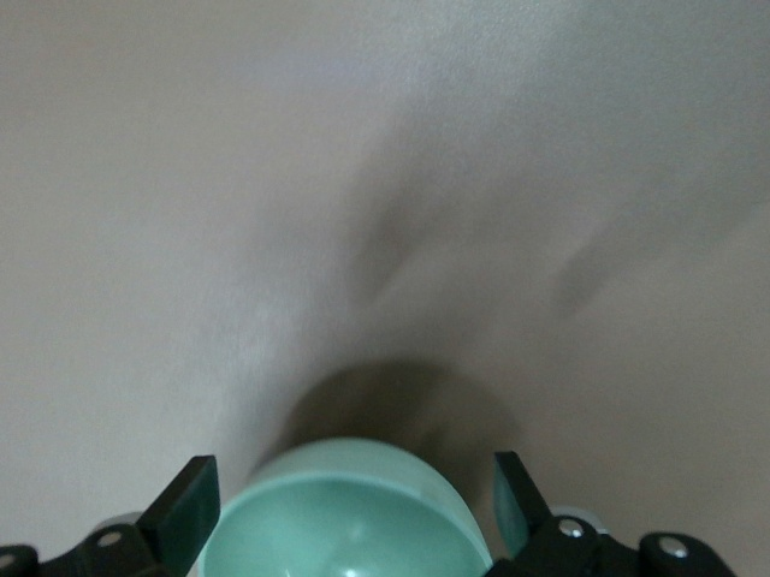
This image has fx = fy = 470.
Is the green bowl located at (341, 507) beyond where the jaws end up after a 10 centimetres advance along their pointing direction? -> No.
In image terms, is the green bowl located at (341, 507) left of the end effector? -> Yes.
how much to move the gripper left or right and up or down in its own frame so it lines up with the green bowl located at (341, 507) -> Left 1.3 centimetres, down 6.0 centimetres.
